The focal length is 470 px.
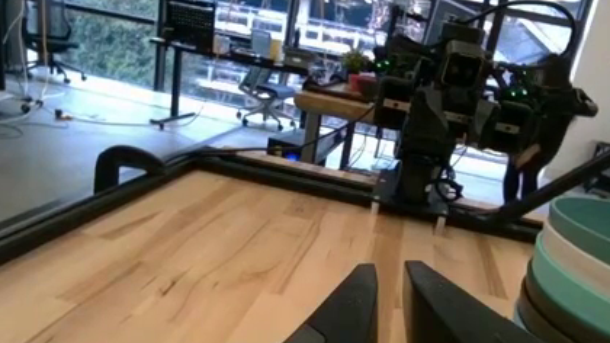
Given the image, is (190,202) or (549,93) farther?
(190,202)

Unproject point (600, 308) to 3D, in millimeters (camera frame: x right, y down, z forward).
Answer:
(181, 84, 267)

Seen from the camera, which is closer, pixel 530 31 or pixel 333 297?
pixel 333 297

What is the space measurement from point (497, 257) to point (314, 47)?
4.190 meters

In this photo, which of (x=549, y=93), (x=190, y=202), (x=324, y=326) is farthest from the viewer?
(x=190, y=202)

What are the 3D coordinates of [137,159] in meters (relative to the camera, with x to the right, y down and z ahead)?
(-0.240, -0.016, 0.704)

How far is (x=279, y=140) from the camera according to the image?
112.78 inches

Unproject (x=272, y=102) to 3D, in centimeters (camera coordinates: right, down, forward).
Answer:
(-32.6, -70.8, 499.3)

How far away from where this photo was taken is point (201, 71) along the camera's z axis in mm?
5145

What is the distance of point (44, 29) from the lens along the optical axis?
16.389 feet

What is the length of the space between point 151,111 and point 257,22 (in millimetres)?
1433

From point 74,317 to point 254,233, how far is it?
9.85 inches

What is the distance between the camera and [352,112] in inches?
80.56

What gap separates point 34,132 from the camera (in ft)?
12.746

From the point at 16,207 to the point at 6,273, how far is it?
2490 mm

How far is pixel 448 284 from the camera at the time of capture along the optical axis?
3.44 inches

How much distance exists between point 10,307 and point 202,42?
4.439 meters

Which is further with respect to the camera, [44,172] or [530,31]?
[530,31]

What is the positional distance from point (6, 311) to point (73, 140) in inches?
151.85

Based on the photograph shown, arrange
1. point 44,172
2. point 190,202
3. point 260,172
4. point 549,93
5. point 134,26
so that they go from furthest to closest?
point 134,26 > point 44,172 > point 260,172 > point 190,202 > point 549,93

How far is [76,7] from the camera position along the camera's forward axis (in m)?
5.198

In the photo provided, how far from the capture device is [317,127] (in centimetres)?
212.8

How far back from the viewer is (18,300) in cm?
40.2
